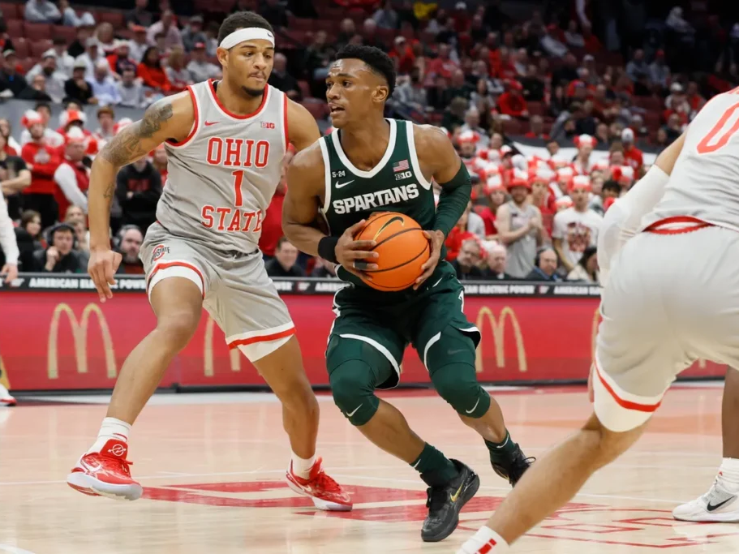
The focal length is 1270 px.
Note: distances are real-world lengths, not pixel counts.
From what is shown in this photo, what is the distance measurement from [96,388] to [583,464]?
32.4ft

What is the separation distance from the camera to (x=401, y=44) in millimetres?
24885

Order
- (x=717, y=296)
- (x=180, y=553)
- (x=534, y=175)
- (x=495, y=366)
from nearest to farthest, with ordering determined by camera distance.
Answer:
1. (x=717, y=296)
2. (x=180, y=553)
3. (x=495, y=366)
4. (x=534, y=175)

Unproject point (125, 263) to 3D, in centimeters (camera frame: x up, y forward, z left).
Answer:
(15, 1390, 268)

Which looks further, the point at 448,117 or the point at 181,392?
the point at 448,117

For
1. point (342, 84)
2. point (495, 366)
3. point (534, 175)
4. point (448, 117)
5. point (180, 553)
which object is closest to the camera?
point (180, 553)

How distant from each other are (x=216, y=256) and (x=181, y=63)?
566 inches

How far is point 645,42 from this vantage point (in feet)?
104

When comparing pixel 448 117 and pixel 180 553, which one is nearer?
pixel 180 553

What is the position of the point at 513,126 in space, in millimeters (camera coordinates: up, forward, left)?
(2941, 24883, -2829)

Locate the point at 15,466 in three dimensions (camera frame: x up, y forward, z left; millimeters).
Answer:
(-1187, 7901, 2212)

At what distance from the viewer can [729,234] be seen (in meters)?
3.91

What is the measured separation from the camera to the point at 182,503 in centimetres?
643

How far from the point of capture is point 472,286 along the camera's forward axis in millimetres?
15228

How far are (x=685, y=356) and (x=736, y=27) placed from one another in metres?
30.8

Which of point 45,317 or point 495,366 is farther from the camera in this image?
point 495,366

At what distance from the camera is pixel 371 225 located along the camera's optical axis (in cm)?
580

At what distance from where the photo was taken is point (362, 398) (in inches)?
221

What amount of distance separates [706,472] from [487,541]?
4.17 m

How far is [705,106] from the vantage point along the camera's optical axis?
435cm

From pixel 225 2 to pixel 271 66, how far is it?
18296 mm

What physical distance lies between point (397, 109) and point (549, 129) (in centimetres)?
463

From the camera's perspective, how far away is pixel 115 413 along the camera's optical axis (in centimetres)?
560
